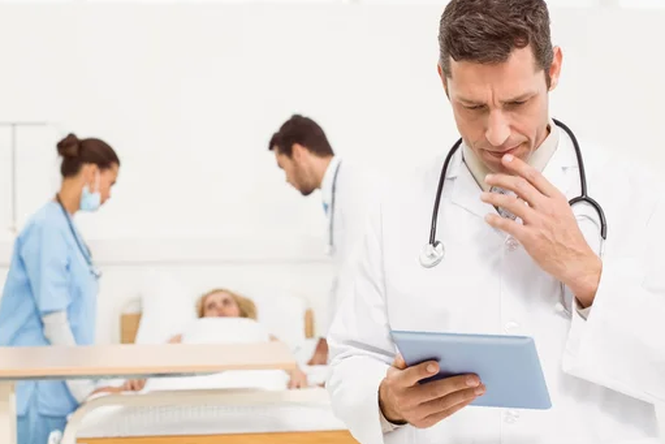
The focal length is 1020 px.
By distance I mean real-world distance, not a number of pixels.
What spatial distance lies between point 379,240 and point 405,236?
4 cm

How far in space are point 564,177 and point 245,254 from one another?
2590mm

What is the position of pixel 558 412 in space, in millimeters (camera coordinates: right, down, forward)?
(280, 235, 1263)

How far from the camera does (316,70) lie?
3.90 m

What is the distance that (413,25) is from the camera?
396 cm

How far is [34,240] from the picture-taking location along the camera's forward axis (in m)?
3.34

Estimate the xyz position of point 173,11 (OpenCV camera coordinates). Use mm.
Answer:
(-602, -799, 3843)

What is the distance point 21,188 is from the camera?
3772mm

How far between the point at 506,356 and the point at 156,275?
111 inches

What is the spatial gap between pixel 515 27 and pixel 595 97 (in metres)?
2.90

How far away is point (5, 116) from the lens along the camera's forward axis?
12.4 feet

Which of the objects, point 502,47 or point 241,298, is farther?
point 241,298

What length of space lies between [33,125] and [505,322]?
2.86 metres

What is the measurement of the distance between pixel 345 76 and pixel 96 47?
95cm

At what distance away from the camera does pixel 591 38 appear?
13.2ft

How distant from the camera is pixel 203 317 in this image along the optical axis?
3.80m

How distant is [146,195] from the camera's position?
3845mm

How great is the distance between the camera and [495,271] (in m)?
1.32

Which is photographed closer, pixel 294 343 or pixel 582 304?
pixel 582 304

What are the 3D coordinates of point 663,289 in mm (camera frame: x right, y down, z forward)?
(395, 81, 1222)
